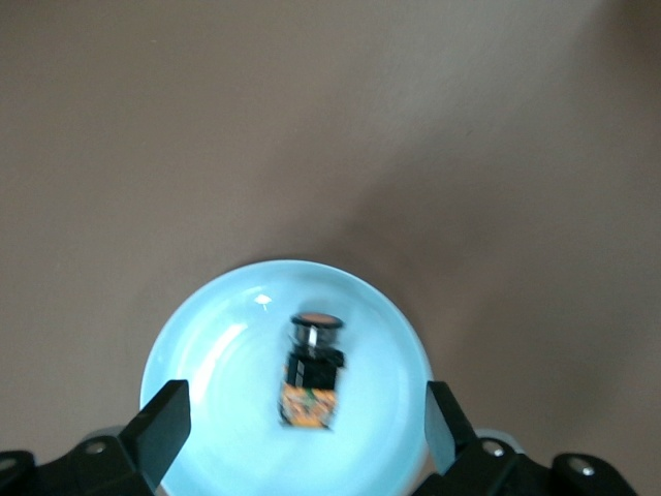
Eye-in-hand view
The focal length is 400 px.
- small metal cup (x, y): not in this picture
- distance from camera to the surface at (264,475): 267 millimetres
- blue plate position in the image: (207,350)
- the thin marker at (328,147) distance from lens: not in frame
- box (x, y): not visible
